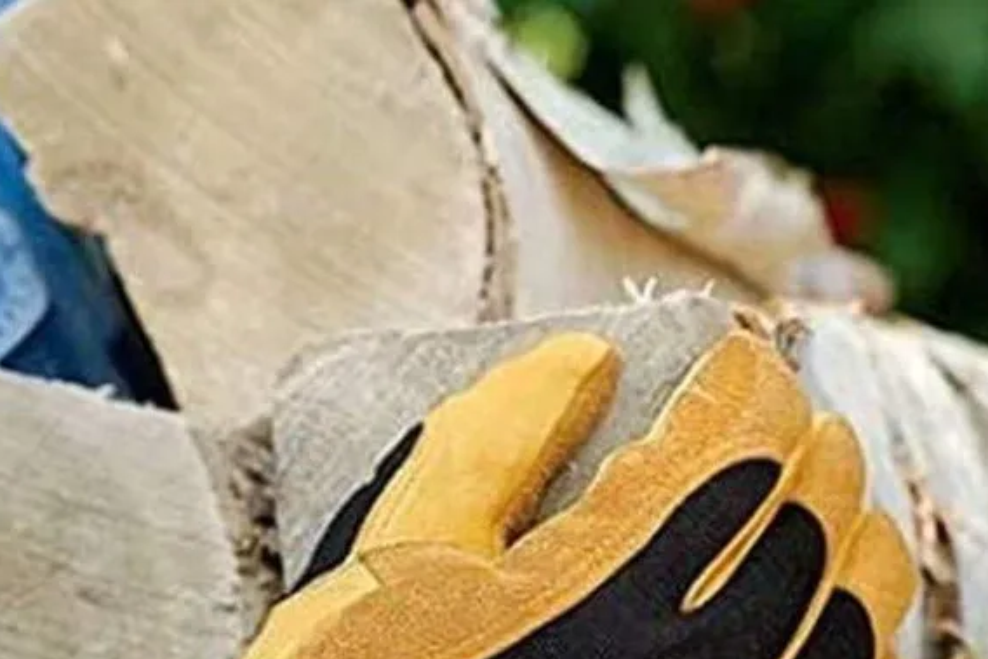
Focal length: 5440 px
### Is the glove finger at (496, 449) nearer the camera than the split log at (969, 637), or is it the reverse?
the glove finger

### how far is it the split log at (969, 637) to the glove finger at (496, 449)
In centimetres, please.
~25.8 centimetres

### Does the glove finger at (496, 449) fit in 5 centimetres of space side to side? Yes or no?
yes

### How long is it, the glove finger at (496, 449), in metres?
~0.075 metres

